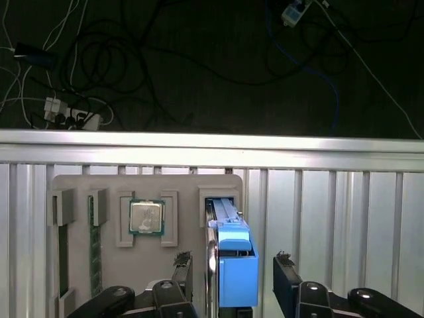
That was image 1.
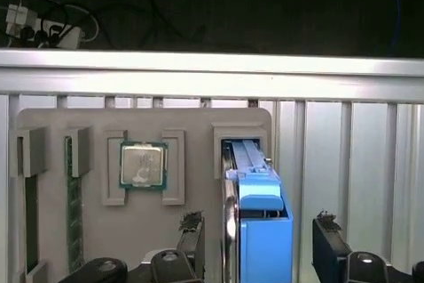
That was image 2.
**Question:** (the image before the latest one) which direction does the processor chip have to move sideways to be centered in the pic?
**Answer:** right

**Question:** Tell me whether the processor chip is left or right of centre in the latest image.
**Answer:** left

